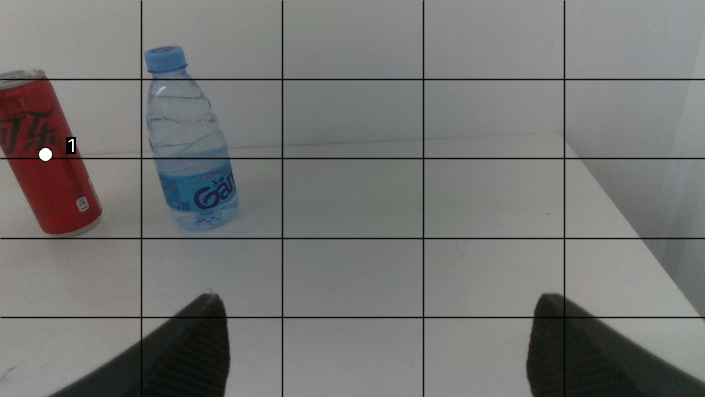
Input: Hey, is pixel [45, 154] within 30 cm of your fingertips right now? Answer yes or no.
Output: no
